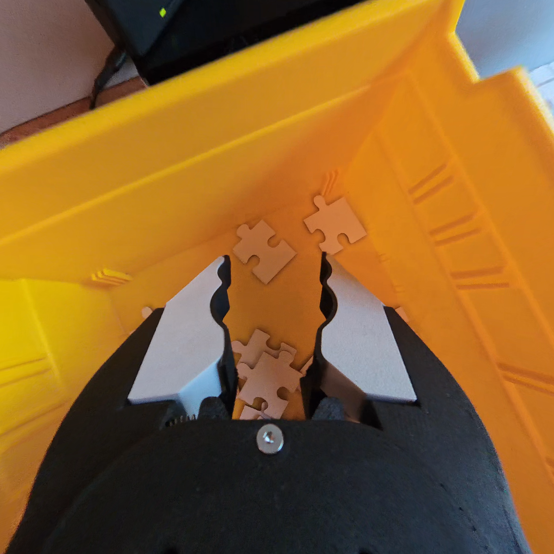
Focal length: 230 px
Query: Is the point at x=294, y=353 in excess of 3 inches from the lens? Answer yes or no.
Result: Yes.
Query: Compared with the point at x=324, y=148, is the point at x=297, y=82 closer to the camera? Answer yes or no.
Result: Yes.
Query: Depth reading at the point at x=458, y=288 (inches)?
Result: 4.5 inches.
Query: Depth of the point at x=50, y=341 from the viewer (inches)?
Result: 4.4 inches.
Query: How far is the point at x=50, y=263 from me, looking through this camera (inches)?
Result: 4.3 inches.
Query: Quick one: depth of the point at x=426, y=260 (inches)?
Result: 4.9 inches.
